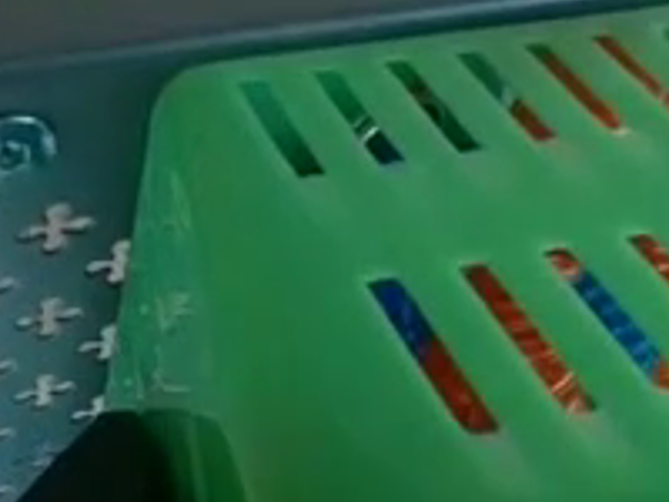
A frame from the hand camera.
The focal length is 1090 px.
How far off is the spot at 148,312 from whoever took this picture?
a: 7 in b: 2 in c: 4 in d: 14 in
c

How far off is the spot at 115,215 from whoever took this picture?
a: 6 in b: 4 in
b

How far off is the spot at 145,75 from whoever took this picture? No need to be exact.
4 in

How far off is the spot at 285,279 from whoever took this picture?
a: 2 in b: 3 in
b

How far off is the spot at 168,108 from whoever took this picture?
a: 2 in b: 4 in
b

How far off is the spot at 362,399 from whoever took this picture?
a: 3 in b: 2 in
a

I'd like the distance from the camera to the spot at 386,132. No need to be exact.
4 in

